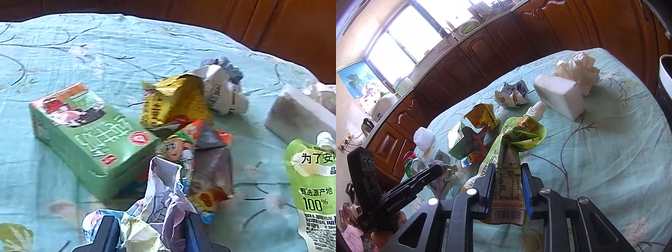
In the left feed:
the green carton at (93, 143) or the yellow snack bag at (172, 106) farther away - The yellow snack bag
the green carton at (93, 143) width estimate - 53 mm
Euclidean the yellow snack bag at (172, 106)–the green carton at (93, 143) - 69 mm
